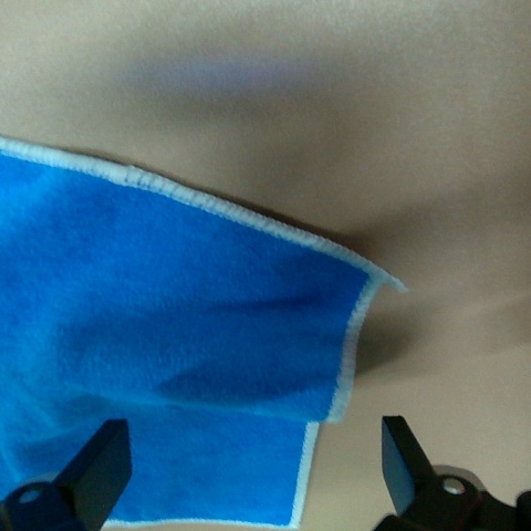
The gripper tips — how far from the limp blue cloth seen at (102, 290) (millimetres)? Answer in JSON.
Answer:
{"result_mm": 79}
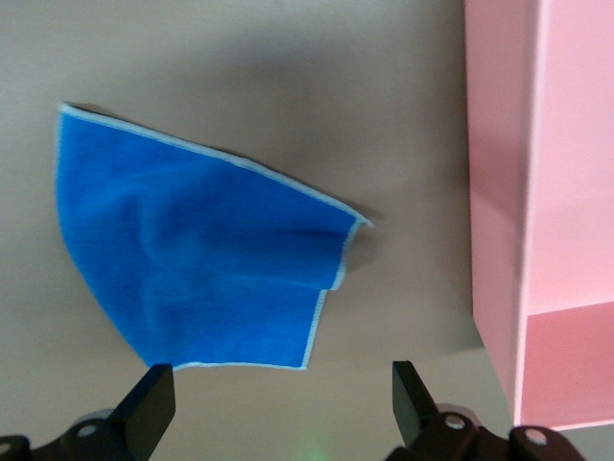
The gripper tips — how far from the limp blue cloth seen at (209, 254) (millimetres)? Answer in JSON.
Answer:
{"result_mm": 141}
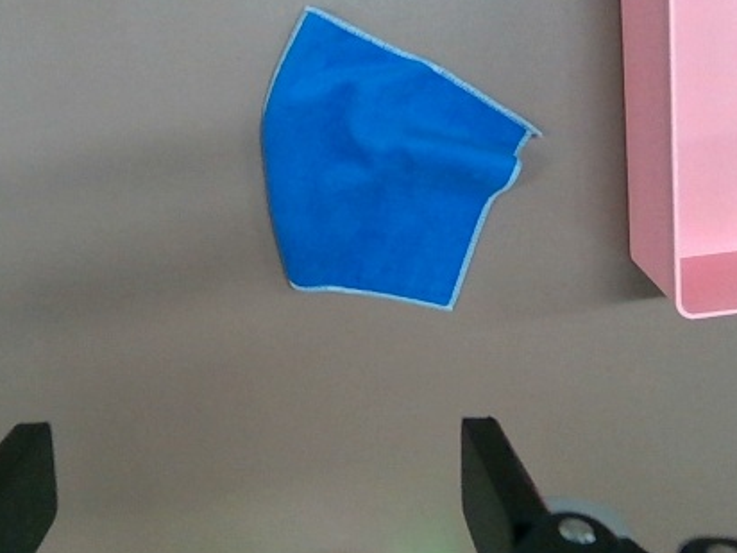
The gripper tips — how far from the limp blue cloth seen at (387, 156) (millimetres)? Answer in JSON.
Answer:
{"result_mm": 443}
